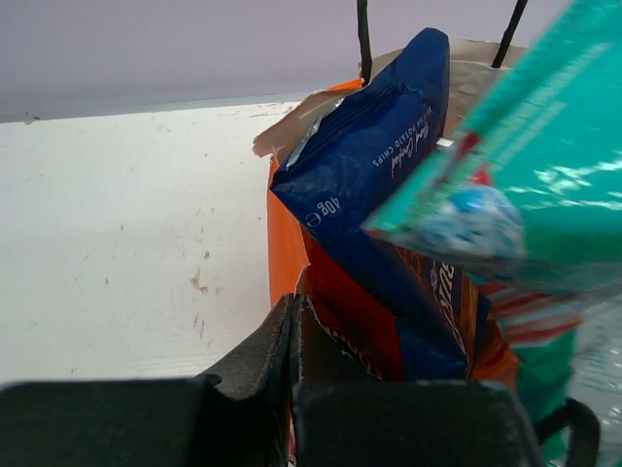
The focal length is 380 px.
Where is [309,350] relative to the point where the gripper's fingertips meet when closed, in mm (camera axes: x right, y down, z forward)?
(6, 2, -59)

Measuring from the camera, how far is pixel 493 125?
7.7 cm

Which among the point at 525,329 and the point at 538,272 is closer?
the point at 538,272

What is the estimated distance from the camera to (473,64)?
0.201m

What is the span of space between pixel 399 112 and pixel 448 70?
0.176 feet

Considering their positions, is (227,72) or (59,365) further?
(227,72)

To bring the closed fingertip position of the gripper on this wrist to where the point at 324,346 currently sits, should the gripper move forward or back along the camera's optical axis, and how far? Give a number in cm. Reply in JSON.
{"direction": "back", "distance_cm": 5.7}

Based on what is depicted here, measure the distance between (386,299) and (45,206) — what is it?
43.2 cm

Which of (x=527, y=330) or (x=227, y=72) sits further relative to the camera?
(x=227, y=72)

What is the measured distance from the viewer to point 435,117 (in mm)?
170

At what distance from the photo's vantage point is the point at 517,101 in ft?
0.251

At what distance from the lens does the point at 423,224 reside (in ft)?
0.254

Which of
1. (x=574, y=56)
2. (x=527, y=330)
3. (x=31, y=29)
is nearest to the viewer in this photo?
(x=574, y=56)

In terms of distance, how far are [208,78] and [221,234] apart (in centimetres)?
21.6

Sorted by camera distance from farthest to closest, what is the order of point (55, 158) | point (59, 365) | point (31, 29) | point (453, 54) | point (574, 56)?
point (55, 158) → point (31, 29) → point (59, 365) → point (453, 54) → point (574, 56)

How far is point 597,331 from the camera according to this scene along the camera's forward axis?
4.48 inches

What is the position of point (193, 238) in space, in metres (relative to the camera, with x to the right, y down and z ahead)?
(-0.136, 0.002, 0.416)

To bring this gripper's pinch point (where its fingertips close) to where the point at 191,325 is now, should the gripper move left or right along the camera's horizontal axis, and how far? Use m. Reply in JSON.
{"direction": "left", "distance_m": 0.118}

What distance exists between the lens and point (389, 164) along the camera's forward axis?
146mm

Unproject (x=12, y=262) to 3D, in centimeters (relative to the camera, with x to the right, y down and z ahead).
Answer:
(-32.5, 2.7, 39.8)

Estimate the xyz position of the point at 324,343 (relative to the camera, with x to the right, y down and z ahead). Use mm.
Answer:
(2, 27, 94)

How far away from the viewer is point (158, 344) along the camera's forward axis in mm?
372

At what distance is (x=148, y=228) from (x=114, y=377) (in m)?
0.156

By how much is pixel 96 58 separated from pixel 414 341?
0.477m

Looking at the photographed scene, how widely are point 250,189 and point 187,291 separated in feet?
0.443

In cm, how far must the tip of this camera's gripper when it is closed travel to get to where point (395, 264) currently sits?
4.2

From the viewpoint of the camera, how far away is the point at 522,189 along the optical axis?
7.1 centimetres
